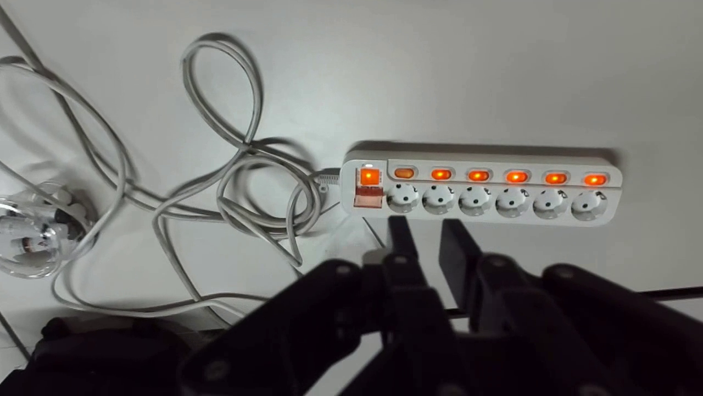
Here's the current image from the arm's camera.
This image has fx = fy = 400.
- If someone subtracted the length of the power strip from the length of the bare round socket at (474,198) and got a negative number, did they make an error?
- no
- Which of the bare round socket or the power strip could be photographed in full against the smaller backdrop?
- the bare round socket
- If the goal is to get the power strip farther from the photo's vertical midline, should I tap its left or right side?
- left
